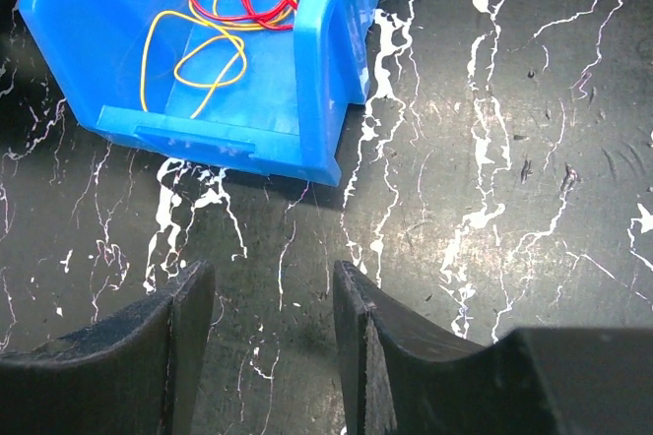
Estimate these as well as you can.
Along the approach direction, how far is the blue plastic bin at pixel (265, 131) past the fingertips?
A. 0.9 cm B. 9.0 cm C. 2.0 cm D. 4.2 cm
B
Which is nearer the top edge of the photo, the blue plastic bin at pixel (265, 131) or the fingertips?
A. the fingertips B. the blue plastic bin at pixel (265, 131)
B
